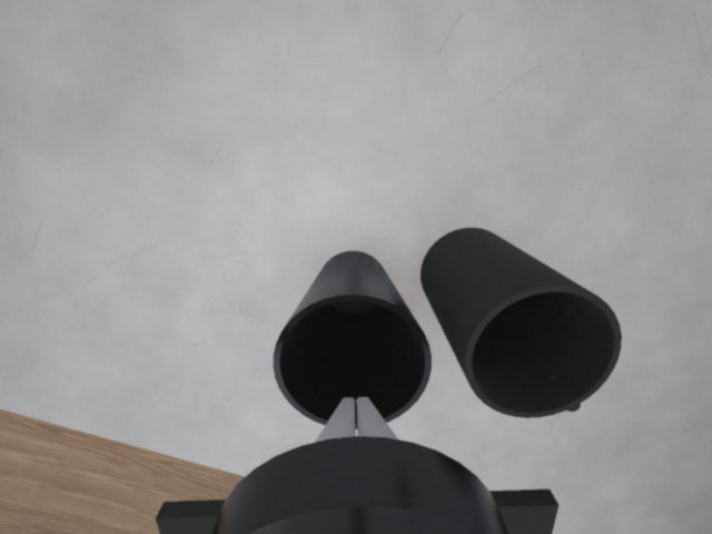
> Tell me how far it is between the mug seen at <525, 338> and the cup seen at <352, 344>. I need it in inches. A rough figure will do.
About 4 inches.
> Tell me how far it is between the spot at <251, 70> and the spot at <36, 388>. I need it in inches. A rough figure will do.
About 12 inches.
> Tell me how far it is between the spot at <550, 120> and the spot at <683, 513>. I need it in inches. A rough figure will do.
About 16 inches.
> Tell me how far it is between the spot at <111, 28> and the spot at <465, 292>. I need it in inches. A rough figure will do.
About 10 inches.
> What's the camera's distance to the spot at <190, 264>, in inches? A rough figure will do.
About 9 inches.
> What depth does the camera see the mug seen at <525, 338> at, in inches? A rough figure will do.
About 8 inches.
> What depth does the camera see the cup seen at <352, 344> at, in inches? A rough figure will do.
About 9 inches.
